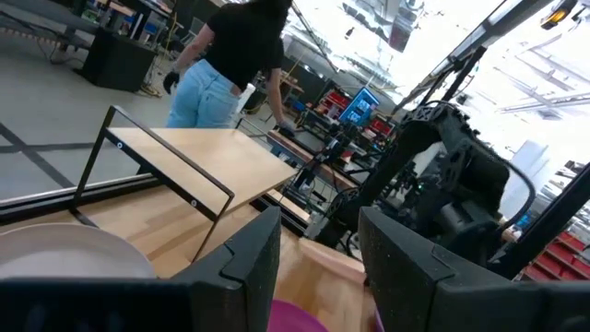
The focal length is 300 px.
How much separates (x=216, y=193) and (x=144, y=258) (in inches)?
5.40

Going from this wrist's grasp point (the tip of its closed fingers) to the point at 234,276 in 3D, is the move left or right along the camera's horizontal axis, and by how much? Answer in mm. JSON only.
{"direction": "left", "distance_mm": 23}

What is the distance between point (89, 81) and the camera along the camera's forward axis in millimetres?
3286

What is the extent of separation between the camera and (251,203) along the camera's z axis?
79.6cm

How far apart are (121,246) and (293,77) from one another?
4.561 metres

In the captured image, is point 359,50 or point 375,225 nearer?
point 375,225

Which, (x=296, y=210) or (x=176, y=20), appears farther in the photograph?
(x=176, y=20)

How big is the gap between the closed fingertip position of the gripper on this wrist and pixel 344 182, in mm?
1602

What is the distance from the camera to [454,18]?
3.605m

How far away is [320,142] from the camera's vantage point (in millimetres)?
2293

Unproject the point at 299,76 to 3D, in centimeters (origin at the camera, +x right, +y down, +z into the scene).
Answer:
(3.5, -144.8, 466.9)

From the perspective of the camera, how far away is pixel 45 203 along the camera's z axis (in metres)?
0.406

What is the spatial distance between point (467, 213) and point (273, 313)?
321 mm

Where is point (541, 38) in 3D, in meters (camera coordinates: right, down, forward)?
(2.364, -1.260, 2.853)

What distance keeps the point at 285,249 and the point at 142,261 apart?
0.337 meters

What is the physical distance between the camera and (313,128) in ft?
8.605

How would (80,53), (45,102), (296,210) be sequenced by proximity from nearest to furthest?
(296,210)
(45,102)
(80,53)

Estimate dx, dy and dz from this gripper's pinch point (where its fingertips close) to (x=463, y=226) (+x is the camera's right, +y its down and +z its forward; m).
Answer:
(0.190, 0.050, 0.248)

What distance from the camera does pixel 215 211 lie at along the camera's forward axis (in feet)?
1.195

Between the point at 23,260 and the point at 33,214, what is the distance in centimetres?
8.0

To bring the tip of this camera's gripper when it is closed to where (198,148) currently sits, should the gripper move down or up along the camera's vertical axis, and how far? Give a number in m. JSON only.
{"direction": "up", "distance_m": 0.053}

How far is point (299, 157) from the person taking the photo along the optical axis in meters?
1.804

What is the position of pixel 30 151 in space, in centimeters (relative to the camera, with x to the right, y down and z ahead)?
(-166.8, -10.7, 185.2)

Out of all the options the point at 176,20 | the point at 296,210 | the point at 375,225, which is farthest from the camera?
the point at 176,20

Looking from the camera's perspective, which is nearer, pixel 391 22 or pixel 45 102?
pixel 45 102

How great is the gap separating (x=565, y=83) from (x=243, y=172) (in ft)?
13.122

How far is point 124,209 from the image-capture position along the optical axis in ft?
1.657
